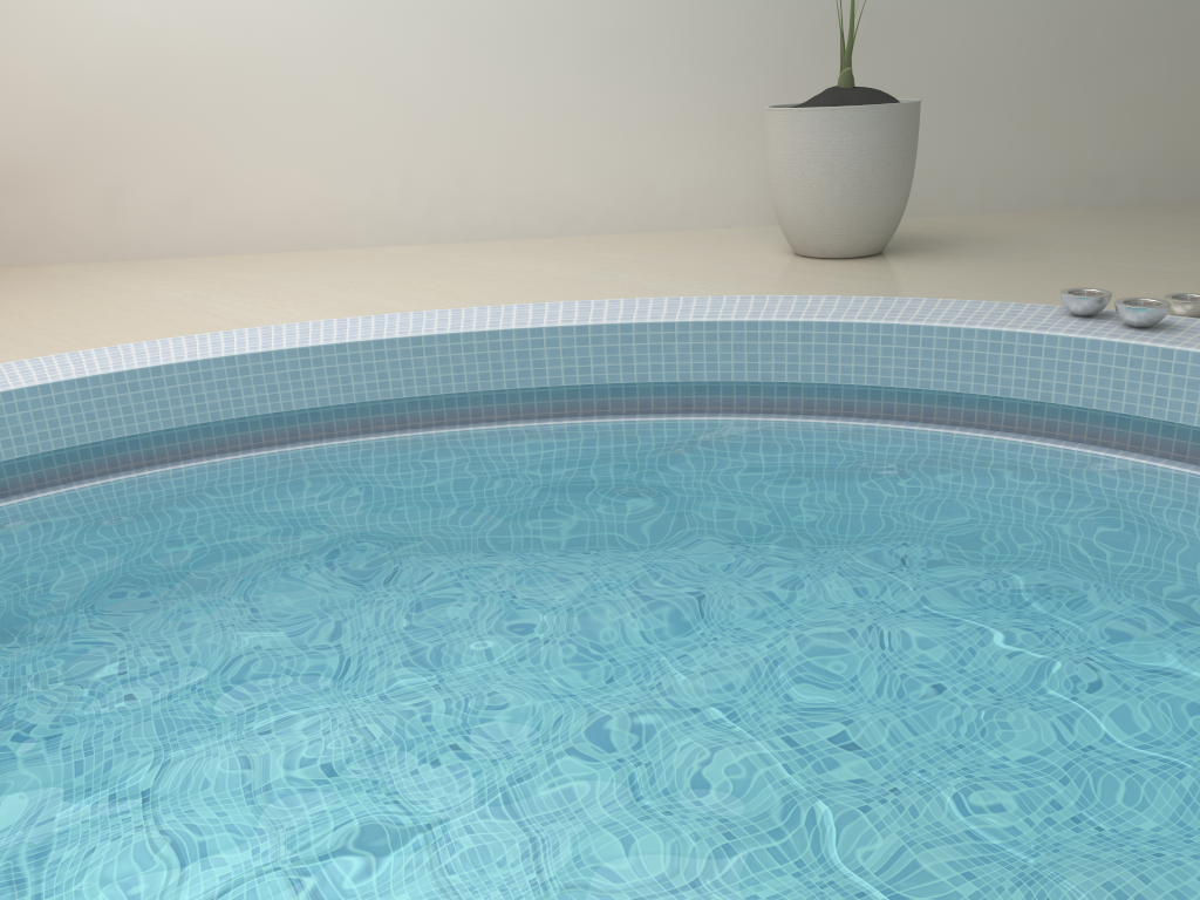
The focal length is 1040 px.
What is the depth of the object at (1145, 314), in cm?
291.5
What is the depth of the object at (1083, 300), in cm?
306.8
